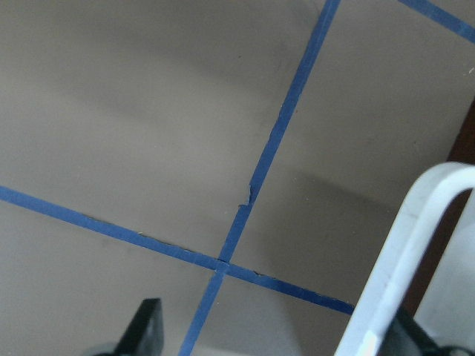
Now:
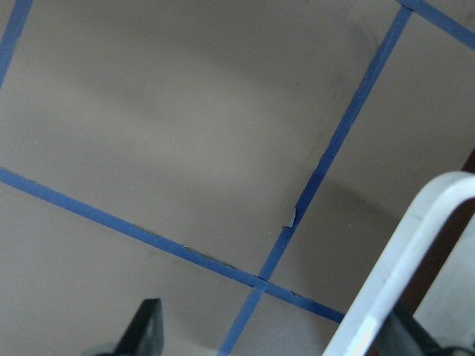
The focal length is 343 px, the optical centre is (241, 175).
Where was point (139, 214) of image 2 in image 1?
[88, 203]
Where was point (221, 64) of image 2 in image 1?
[158, 41]
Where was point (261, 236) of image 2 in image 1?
[217, 216]
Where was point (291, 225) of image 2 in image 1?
[247, 203]
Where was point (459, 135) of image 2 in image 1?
[410, 99]
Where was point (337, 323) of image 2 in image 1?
[304, 300]
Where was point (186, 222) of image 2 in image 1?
[138, 208]
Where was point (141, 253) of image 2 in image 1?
[94, 243]
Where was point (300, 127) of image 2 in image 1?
[247, 102]
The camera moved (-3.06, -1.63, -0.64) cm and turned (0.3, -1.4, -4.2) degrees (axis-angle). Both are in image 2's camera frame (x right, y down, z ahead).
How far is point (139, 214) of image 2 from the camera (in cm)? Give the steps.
Same point in image 1: (88, 203)
Lens distortion: small
With the camera's turn undone = (88, 203) rotated by (-0.3, 1.4, 4.2) degrees = (96, 194)
Disparity in x = 96 - 139 = -43 px
Pixels from centre = 96 - 241 = -145 px
Depth = (focal length · move right - pixels from centre · move ahead) / disparity = (343 · (-3.06) - (-145) · (-0.64)) / (-43) = (-1049.58 - 92.8) / (-43) = -1142.38 / (-43) = 26.6 cm
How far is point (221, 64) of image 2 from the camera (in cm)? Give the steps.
Same point in image 1: (158, 41)
Lens distortion: small
With the camera's turn undone = (158, 41) rotated by (-0.3, 1.4, 4.2) degrees = (177, 38)
Disparity in x = 177 - 221 = -44 px
Pixels from centre = 177 - 241 = -64 px
Depth = (focal length · move right - pixels from centre · move ahead) / disparity = (343 · (-3.06) - (-64) · (-0.64)) / (-44) = (-1049.58 - 40.96) / (-44) = -1090.54 / (-44) = 24.8 cm
